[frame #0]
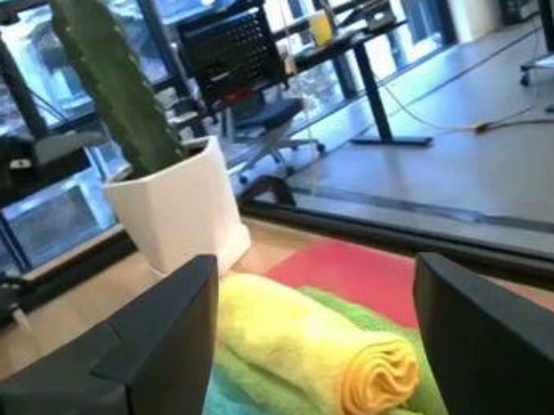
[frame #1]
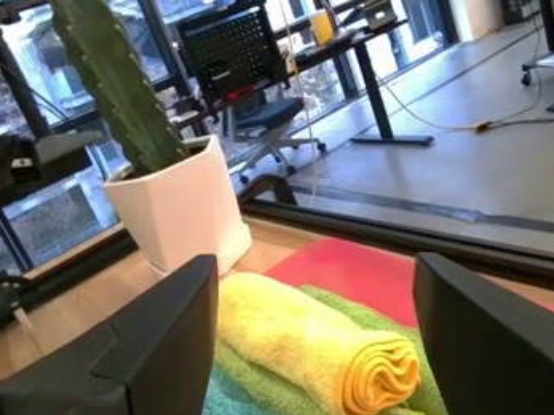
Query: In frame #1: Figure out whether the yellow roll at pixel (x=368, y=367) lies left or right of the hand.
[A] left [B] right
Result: [B]
